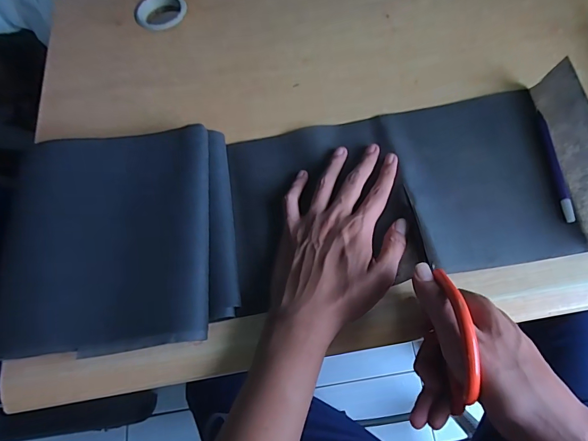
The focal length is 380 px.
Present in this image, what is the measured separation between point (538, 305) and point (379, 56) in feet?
1.129

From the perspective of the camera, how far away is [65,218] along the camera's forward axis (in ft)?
1.260

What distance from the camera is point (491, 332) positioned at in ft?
0.825

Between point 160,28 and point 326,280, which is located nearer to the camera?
point 326,280

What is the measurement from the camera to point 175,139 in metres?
0.414

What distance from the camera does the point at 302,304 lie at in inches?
12.66

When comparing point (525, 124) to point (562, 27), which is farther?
point (562, 27)

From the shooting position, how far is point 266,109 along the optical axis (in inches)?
17.94

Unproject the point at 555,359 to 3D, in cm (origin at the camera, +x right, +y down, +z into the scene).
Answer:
(35.6, 18.9, 47.1)

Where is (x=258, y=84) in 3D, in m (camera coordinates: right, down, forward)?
(-0.042, -0.167, 0.471)

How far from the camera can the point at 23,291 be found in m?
0.363

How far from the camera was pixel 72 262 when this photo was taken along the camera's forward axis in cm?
37.0

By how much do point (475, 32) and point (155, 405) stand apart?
114.2 centimetres

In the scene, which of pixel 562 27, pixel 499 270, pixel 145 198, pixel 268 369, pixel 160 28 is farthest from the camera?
pixel 160 28

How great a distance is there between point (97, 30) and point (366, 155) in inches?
15.91

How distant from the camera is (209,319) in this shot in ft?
1.152

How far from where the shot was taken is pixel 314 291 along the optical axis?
0.324 meters

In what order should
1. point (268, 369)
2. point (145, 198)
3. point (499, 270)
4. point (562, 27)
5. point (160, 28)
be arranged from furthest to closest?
1. point (160, 28)
2. point (562, 27)
3. point (145, 198)
4. point (499, 270)
5. point (268, 369)

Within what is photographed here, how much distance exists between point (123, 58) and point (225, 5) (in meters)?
0.152

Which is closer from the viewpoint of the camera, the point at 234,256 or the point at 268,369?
the point at 268,369

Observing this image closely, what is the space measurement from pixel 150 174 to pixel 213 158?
0.212 ft

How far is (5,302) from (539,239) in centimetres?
50.5

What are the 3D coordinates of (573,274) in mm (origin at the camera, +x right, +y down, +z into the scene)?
(274, 53, 338)
